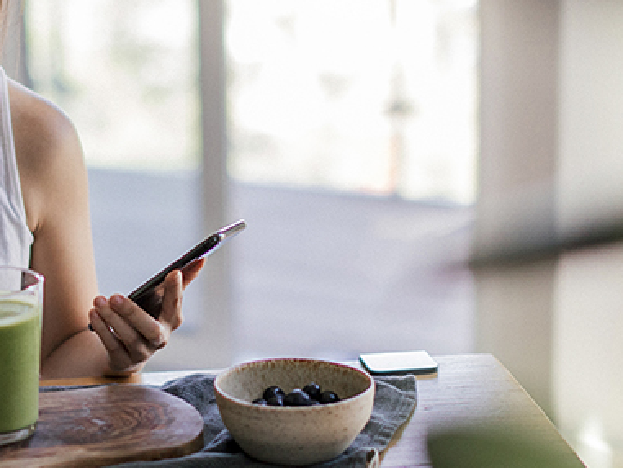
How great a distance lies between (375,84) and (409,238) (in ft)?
9.53

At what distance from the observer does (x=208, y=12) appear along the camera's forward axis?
9.91ft

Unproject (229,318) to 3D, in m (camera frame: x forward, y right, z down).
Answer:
(3.19, -0.22, 0.23)

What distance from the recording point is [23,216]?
142cm

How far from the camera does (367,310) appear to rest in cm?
319

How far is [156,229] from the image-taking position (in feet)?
10.8

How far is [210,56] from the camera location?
3.05 metres

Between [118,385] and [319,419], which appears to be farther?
[118,385]

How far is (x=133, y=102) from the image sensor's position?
3195 mm

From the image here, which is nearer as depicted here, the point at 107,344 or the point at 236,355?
the point at 107,344

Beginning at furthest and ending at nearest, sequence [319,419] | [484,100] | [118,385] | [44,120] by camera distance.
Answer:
[44,120] → [118,385] → [319,419] → [484,100]

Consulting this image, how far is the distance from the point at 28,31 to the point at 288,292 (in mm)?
1040

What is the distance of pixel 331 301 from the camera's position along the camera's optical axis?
3208 mm

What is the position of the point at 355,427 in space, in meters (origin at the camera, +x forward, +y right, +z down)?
(0.88, 0.03, 0.14)

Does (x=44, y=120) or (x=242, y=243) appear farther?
(x=242, y=243)

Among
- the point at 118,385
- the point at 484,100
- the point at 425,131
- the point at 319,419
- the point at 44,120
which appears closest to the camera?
the point at 484,100

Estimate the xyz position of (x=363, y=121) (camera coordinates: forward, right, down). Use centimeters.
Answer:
(312, 14, -30)

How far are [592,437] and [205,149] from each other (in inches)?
115

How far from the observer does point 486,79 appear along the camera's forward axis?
0.81ft

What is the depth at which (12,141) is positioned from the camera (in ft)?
4.64

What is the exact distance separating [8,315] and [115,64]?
92.3 inches

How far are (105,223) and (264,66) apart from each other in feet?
2.28

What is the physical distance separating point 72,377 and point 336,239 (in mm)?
1937
